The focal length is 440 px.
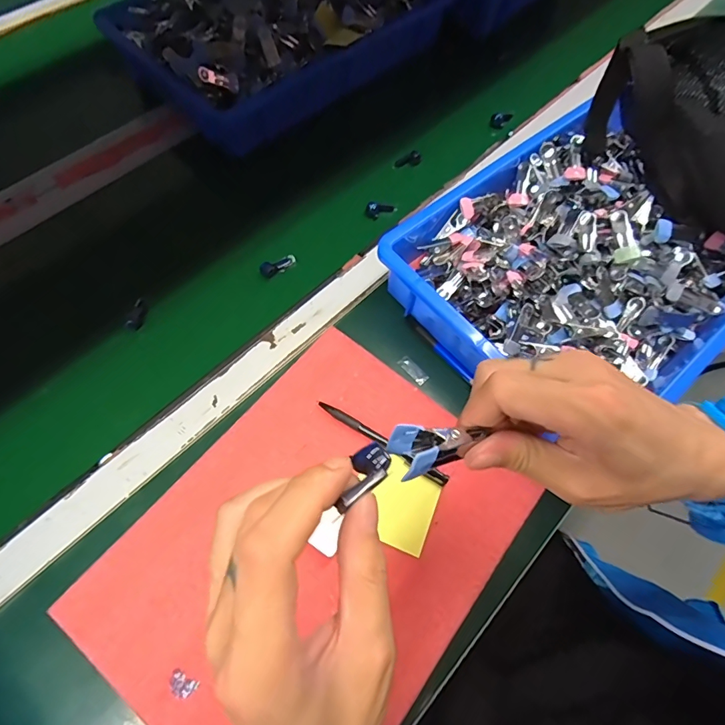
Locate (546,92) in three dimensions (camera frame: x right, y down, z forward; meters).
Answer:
(0.324, -0.475, 0.769)

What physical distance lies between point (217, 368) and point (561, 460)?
352 mm

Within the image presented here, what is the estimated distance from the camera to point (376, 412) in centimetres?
43.4

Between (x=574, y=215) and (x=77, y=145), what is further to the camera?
(x=77, y=145)

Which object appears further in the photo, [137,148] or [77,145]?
[77,145]

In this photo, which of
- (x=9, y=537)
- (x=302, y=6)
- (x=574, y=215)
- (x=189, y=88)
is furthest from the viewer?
(x=302, y=6)

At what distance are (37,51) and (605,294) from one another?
96.7cm

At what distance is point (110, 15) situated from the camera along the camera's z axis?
0.589 m

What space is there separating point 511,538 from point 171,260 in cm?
83.8

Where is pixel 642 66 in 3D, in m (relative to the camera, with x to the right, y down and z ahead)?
(0.260, -0.275, 0.405)

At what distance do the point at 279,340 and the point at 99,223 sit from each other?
60.4 centimetres

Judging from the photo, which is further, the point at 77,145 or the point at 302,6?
the point at 77,145

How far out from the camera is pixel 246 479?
39.9 cm

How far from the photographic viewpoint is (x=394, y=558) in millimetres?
379

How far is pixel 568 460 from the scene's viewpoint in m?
0.218

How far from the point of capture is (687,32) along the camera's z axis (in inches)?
16.87

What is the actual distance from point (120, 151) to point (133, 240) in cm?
33.8

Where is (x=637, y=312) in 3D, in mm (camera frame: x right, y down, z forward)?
(269, -49, 427)

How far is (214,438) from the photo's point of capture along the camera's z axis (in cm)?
42.4

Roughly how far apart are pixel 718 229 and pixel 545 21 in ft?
1.721

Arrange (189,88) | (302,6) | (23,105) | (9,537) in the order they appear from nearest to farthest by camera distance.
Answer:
(9,537), (189,88), (302,6), (23,105)

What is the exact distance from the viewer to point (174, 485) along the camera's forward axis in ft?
1.295

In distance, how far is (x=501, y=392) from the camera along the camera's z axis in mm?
209
